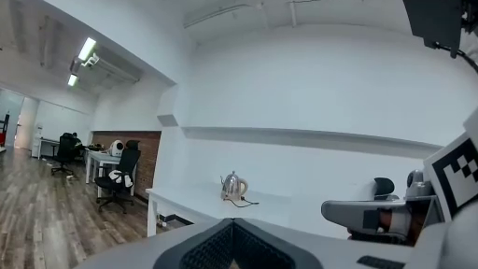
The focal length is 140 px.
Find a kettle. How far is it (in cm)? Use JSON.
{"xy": [232, 190], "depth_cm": 112.2}
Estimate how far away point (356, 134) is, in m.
1.125
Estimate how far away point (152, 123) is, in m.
2.426
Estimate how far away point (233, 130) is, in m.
1.831
